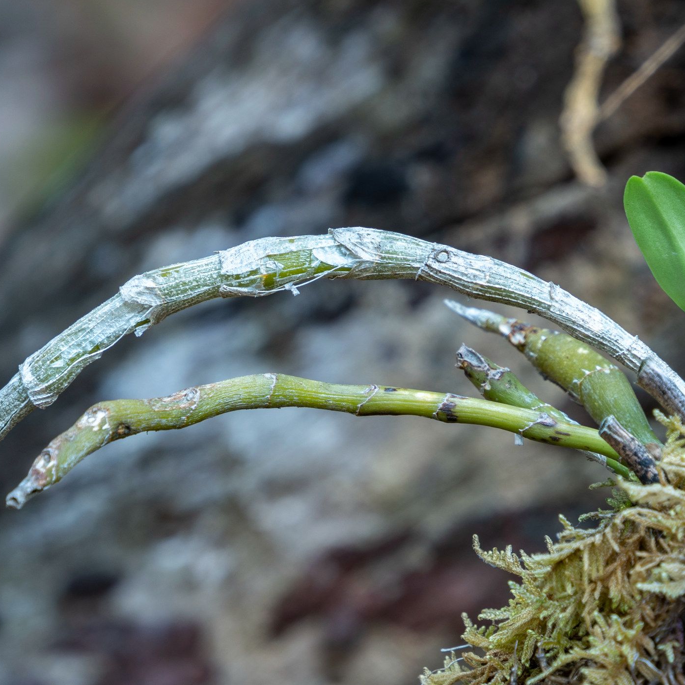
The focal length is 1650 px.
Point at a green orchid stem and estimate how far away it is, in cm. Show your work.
Pixel: (289, 395)
Opposite edges: (31, 465), (594, 430)
Size in pixels = √((594 - 31)² + (465 - 430)²) = 564 px
Actual size ≈ 9.4 cm
Distance = focal length · actual size / size in pixels = 1650 · 9.4 / 564 = 27.5 cm
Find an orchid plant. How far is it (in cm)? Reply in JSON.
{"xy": [498, 407], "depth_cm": 28.1}
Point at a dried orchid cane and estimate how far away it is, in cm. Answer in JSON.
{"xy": [143, 313], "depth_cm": 27.7}
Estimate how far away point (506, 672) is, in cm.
29.0
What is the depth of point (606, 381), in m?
0.291
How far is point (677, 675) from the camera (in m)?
0.269
